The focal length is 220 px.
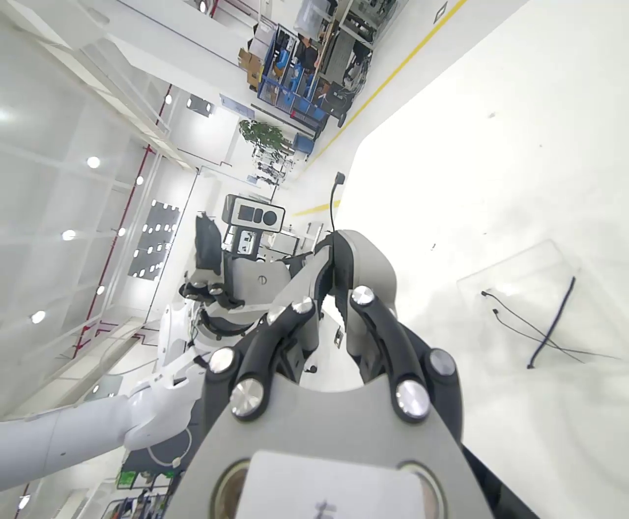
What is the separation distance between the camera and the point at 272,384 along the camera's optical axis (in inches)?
2.46

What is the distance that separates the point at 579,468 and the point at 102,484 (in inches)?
238.83

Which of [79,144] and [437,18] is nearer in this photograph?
[437,18]

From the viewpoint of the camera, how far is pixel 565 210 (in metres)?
0.210

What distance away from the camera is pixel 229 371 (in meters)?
0.067

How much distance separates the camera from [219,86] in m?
3.732

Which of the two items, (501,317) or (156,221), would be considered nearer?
(501,317)

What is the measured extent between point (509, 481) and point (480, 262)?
0.201 m

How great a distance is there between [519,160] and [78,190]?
7196mm

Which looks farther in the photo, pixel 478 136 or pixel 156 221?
pixel 156 221

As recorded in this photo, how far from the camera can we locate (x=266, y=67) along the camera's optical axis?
362.1 cm

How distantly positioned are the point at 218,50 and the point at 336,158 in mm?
2721

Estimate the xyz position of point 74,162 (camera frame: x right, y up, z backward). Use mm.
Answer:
(-5224, 1615, -4419)

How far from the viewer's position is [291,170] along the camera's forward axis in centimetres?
564.8

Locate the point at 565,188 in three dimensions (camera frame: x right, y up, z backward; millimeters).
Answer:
(227, 53, -214)

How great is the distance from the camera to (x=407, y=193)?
445 millimetres

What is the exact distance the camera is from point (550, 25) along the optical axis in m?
0.272
